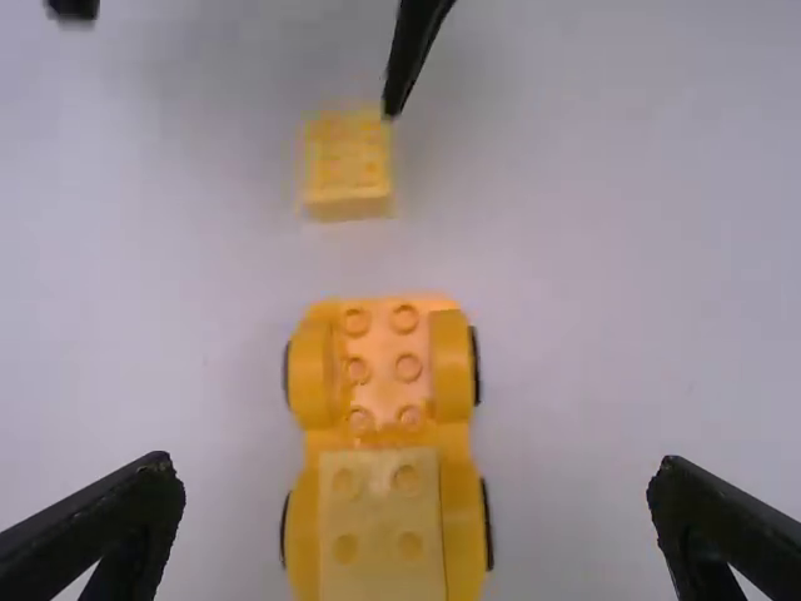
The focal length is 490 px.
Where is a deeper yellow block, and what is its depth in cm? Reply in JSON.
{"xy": [348, 174], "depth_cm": 17.5}
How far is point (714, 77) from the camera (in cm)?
20.0
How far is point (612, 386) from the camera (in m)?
0.17
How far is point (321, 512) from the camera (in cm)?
12.8
